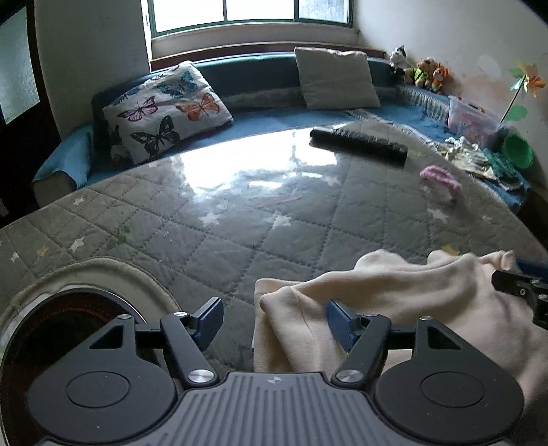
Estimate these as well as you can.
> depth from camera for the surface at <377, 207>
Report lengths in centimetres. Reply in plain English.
Relative to the camera, the surface at <377, 207> sits at a depth of 28 cm.
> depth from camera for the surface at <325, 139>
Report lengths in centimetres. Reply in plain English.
Relative to the camera, the surface at <325, 139> sits at a depth of 39 cm.
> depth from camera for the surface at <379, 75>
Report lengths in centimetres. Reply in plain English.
Relative to the camera, the surface at <379, 75> sits at a depth of 161 cm.
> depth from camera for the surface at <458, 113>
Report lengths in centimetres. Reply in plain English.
Relative to the camera, the surface at <458, 113> sits at a depth of 119 cm.
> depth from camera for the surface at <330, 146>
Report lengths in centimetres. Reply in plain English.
Relative to the camera, the surface at <330, 146> sits at a depth of 38 cm.
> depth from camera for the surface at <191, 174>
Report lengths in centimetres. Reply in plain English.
Relative to the camera, the surface at <191, 174> sits at a depth of 33 cm.
